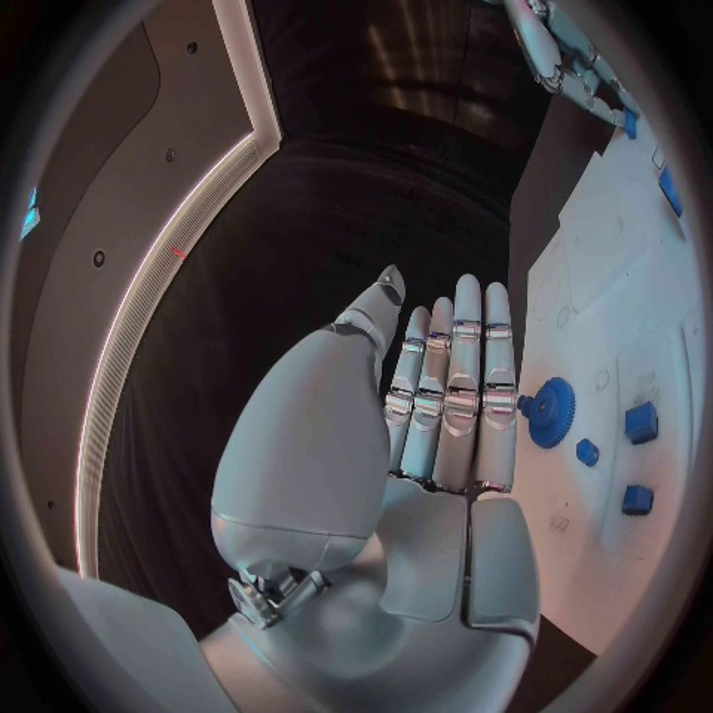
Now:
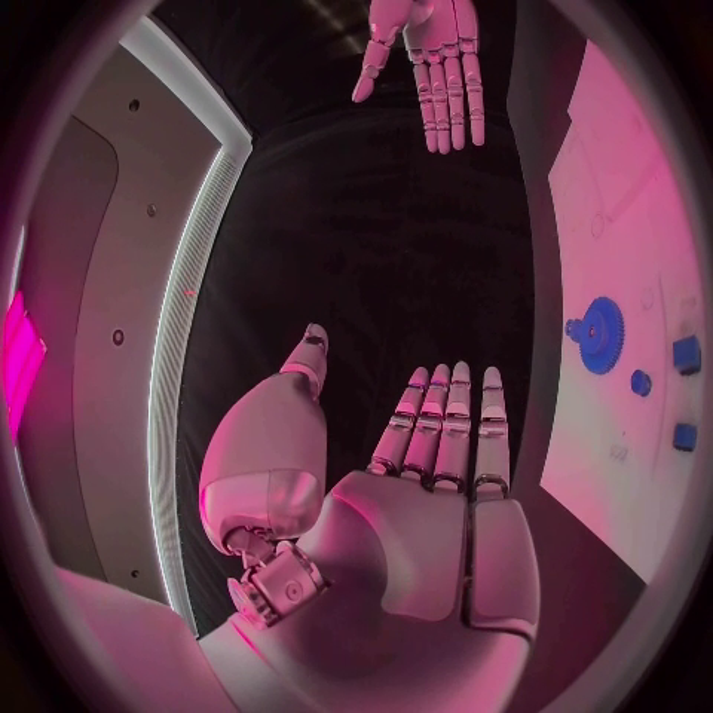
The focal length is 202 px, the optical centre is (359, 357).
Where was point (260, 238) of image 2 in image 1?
[259, 233]
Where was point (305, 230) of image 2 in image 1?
[301, 244]
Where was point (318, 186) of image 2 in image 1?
[325, 210]
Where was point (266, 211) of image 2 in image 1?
[272, 211]
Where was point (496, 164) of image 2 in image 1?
[490, 251]
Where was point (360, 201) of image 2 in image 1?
[358, 239]
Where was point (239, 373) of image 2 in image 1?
[201, 352]
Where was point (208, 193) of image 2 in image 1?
[226, 168]
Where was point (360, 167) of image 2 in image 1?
[367, 208]
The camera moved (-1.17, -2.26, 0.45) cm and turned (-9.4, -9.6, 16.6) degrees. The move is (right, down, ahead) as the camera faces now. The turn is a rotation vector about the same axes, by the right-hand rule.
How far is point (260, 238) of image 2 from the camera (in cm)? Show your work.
Same point in image 1: (259, 233)
Lens distortion: too large to triangulate
Estimated depth ≈ 88.6 cm
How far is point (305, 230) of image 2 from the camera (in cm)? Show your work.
Same point in image 1: (301, 244)
Lens distortion: too large to triangulate
Estimated depth ≈ 77.8 cm
